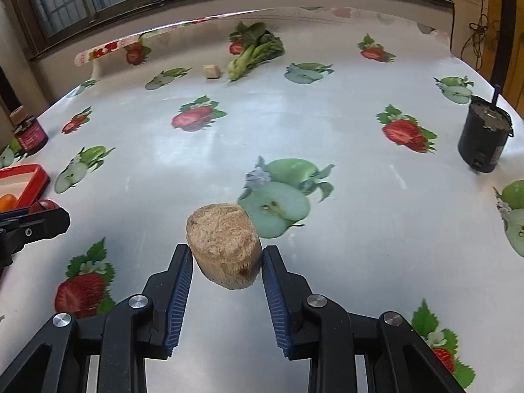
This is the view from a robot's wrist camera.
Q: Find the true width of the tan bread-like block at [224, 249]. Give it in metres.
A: I'd put it at 0.030 m.
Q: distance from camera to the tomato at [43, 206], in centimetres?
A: Maybe 16.0 cm.
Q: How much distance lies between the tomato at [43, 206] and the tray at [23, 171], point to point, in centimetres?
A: roughly 23.5 cm
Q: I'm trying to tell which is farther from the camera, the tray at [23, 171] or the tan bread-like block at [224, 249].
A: It would be the tray.
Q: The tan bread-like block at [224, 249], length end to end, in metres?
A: About 0.044 m.
